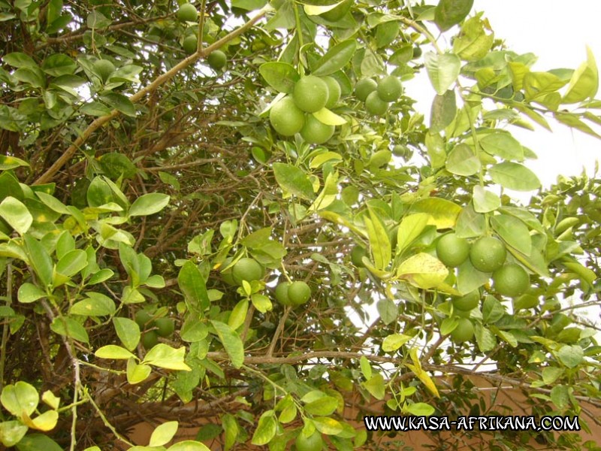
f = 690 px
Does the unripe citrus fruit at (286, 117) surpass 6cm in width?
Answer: No
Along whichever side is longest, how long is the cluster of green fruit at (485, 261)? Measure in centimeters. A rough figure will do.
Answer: 15cm
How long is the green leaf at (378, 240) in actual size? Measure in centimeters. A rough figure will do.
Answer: 9cm
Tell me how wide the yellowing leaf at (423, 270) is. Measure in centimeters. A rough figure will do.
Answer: 5cm
